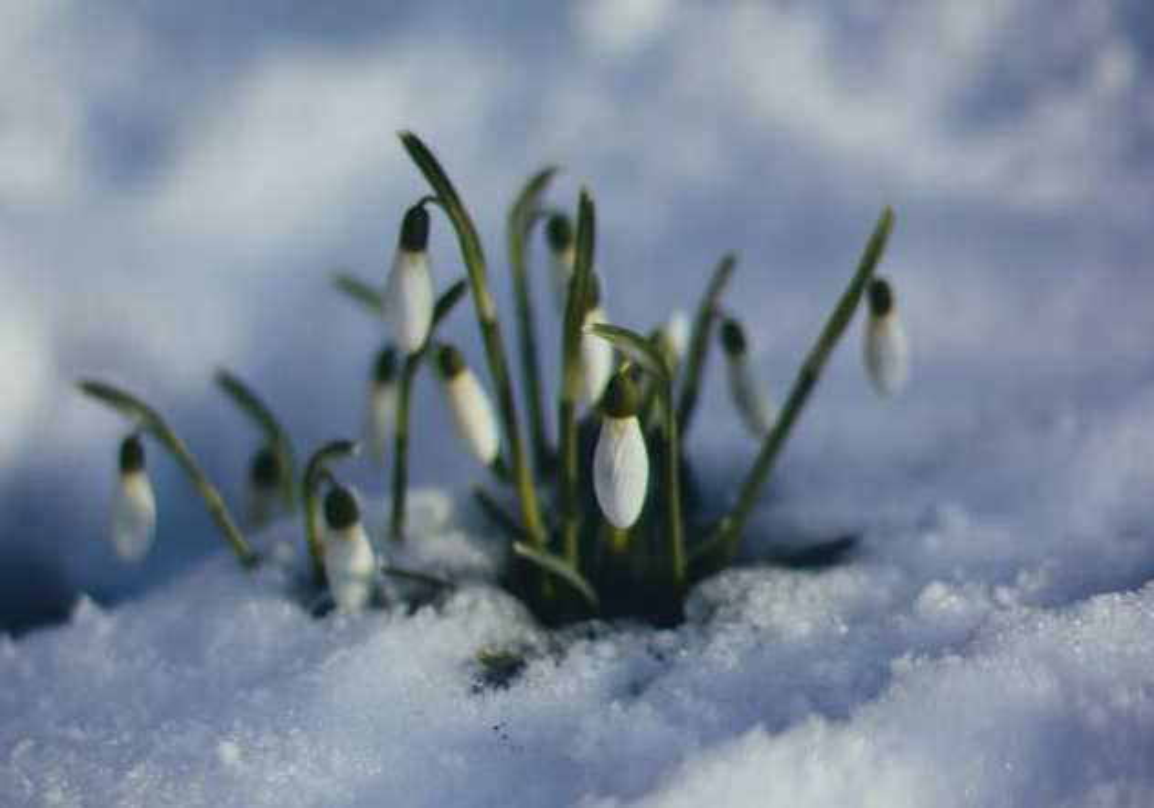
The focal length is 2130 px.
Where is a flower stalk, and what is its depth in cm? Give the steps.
Pixel: (485, 326)
Edge pixels: (416, 136), (544, 542)
Size in the image = sqrt((544 - 416)**2 + (542 - 136)**2) = 426 px
Physical size ~ 7.0 cm
Depth = focal length * physical size / size in the image = 2130 * 7.0 / 426 = 35.0 cm
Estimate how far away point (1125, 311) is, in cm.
43.8
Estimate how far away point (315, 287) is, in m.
0.482
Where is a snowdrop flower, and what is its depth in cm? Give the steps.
Pixel: (620, 456)
Edge pixels: (620, 373), (620, 529)
Size in the image = 529 - 373 = 156 px
Physical size ~ 2.4 cm
Depth = focal length * physical size / size in the image = 2130 * 2.4 / 156 = 32.8 cm
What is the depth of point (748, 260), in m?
0.471
